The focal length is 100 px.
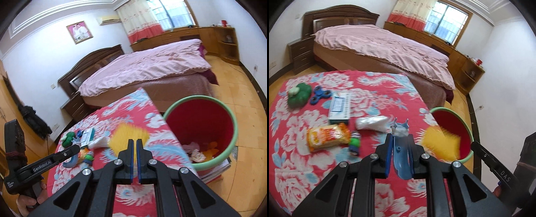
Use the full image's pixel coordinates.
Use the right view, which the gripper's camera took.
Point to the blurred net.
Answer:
[440,145]

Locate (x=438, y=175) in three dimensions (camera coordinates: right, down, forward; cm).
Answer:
(2.5, 4.4, 5.6)

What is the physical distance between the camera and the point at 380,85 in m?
0.34

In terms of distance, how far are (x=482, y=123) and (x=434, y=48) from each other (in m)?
2.37

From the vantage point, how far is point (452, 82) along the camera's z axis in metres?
0.75

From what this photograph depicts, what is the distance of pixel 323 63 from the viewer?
39.64 inches

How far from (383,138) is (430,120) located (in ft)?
0.52

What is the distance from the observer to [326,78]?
27.9cm

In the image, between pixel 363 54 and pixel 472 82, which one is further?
pixel 472 82

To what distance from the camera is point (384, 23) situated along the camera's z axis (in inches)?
95.52

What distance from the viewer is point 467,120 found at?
146.0cm

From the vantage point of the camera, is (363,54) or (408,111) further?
(363,54)

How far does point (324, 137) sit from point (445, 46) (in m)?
3.15

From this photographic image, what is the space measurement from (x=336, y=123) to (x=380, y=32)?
6.792ft

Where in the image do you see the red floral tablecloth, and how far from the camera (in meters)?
[386,93], 0.323 meters

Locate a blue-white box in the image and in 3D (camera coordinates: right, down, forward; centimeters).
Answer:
[339, 106], at (-14.3, -0.9, 20.9)

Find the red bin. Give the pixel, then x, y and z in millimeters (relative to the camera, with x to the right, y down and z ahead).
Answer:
[452, 115], at (232, 21, 423)

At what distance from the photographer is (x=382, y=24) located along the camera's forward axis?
7.856ft

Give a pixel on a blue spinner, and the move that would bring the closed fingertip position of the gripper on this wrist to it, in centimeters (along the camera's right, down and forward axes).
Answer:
[320,97], offset (-22.5, -7.2, 8.9)

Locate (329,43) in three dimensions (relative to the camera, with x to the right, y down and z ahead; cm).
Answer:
(-84.4, -78.8, 79.7)

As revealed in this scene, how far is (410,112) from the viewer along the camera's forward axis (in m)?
0.30

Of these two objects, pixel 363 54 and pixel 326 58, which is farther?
pixel 326 58

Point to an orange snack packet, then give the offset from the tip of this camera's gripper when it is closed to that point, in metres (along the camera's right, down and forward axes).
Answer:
[327, 137], offset (-0.140, 0.016, 0.023)
